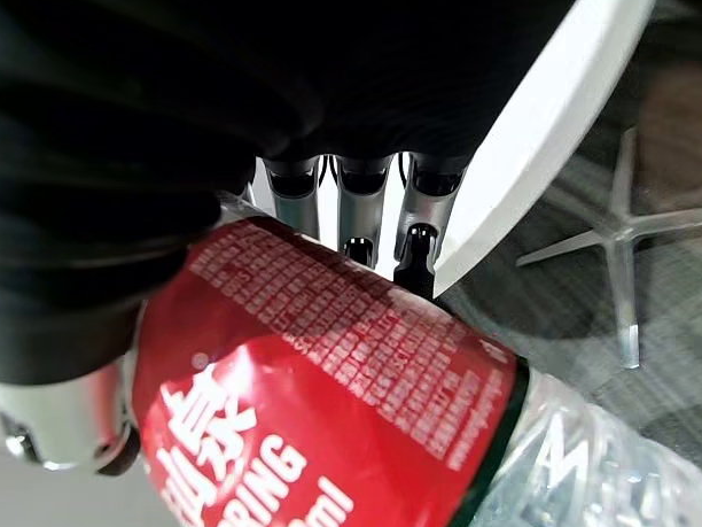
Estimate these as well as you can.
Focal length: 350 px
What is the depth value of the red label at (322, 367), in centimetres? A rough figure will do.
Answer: 7 cm
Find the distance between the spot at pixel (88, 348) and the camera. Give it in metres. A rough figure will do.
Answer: 0.06 m
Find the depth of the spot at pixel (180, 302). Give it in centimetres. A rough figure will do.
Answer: 7 cm
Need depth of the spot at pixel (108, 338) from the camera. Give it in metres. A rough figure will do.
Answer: 0.06 m
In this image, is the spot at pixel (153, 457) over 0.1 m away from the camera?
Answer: no
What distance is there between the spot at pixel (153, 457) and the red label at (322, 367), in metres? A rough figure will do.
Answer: 0.04 m
